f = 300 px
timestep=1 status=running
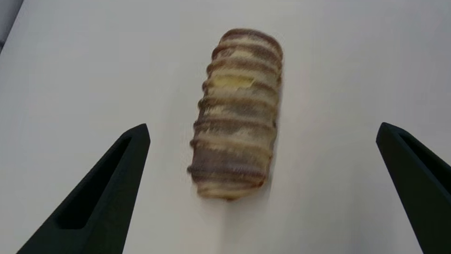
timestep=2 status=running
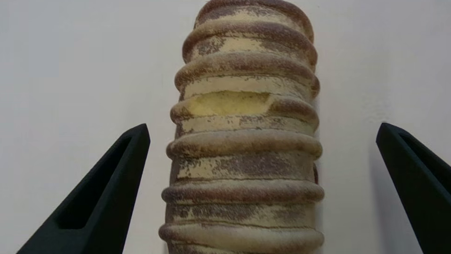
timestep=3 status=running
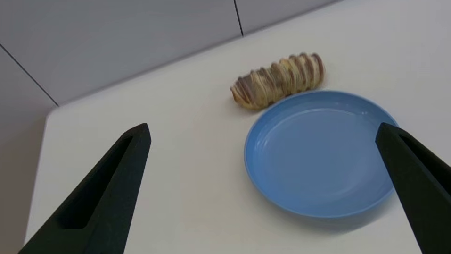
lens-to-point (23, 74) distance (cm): 58
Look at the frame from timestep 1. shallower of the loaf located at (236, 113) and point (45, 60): loaf located at (236, 113)
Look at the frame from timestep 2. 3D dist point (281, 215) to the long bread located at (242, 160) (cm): 2
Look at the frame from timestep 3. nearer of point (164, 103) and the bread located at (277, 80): bread located at (277, 80)
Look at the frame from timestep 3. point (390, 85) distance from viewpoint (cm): 45
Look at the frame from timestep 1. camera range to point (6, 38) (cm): 37
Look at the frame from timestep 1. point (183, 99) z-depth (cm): 31
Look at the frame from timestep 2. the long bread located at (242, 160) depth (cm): 10
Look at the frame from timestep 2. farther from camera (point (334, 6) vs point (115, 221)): point (334, 6)
